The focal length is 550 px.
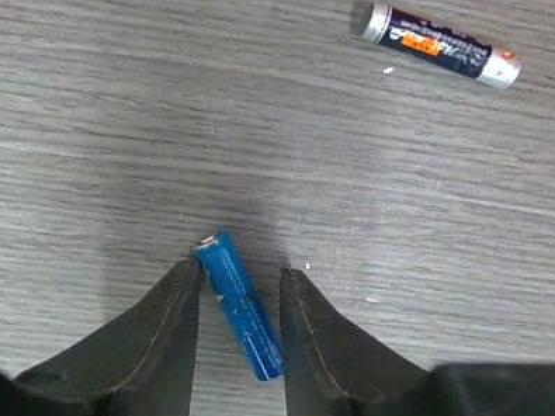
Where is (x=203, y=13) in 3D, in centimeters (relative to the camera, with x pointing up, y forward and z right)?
(5.0, 14.1, -1.9)

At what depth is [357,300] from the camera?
159mm

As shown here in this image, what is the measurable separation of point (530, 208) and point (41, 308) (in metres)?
0.141

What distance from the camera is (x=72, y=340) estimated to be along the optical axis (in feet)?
0.487

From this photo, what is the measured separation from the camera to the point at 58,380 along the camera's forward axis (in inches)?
2.77

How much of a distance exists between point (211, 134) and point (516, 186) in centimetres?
8.8

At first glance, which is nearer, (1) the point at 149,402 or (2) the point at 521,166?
(1) the point at 149,402

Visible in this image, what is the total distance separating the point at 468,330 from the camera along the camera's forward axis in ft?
0.542

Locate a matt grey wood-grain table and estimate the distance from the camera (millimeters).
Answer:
(7, 44), 135 millimeters

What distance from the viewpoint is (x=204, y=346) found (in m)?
0.154

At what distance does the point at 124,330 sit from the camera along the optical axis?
94mm

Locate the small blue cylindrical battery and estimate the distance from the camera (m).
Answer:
(246, 328), 0.148 m

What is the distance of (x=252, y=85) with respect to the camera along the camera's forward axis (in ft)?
0.477

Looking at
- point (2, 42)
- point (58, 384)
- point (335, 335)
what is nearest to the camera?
point (58, 384)

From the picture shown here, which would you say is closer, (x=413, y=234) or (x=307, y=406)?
(x=307, y=406)

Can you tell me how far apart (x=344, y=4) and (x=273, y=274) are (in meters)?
0.075

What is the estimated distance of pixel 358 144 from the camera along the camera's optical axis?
5.98 inches

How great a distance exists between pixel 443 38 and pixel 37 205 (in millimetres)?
113

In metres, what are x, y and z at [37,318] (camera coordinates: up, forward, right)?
(-0.030, 0.146, -0.066)
